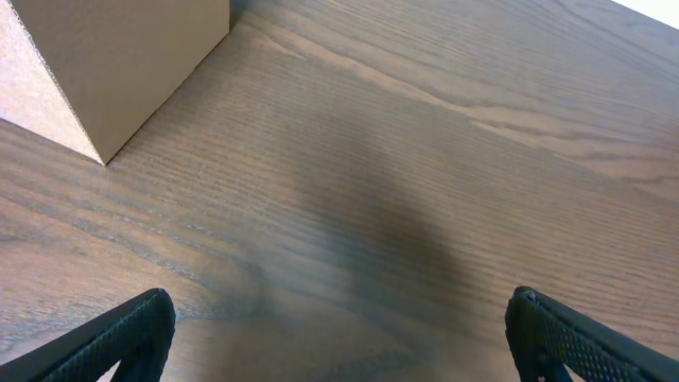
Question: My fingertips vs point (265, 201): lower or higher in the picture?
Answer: Lower.

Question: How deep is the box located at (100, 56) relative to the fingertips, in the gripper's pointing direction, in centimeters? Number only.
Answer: 8.9

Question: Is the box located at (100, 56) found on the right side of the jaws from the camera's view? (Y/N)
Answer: N.

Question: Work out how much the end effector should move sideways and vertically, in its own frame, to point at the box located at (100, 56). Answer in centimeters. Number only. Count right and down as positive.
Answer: -10.5, -6.2

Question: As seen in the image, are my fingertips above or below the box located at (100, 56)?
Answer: Below.

